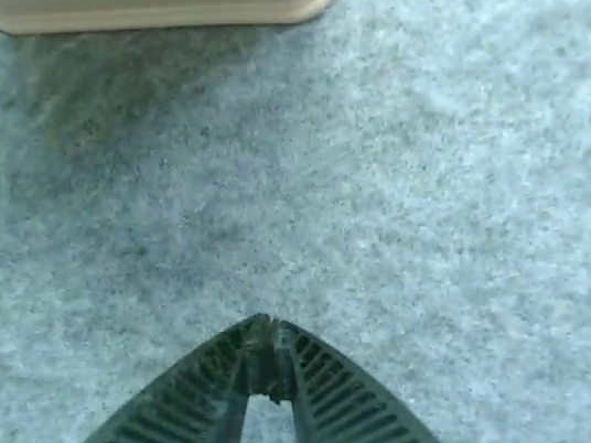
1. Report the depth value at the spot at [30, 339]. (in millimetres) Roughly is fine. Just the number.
163
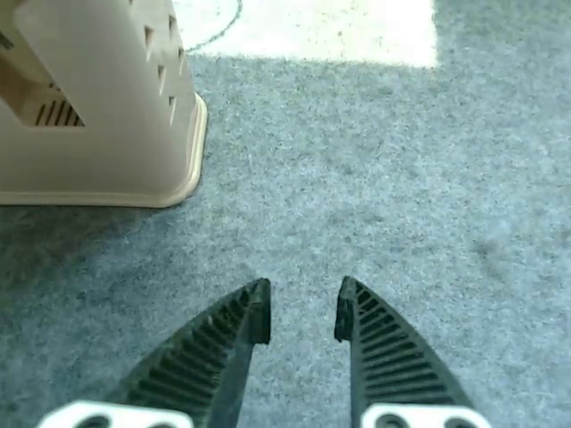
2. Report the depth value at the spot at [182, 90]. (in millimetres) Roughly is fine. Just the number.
183
